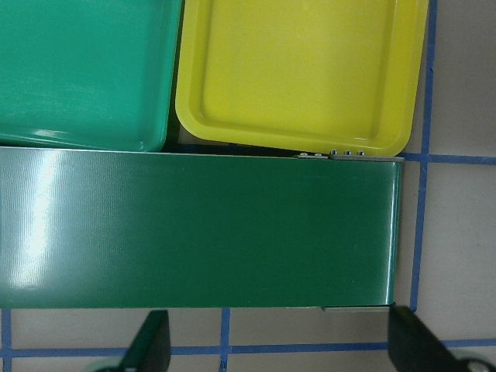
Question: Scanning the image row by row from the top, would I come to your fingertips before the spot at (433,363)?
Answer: Yes

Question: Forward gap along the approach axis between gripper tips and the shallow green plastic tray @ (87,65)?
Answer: ~24.7 cm

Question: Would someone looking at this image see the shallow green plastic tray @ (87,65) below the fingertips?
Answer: No

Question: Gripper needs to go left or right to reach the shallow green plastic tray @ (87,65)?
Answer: Left

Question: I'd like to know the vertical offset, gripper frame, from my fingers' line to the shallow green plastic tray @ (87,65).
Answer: Up 16.2 cm

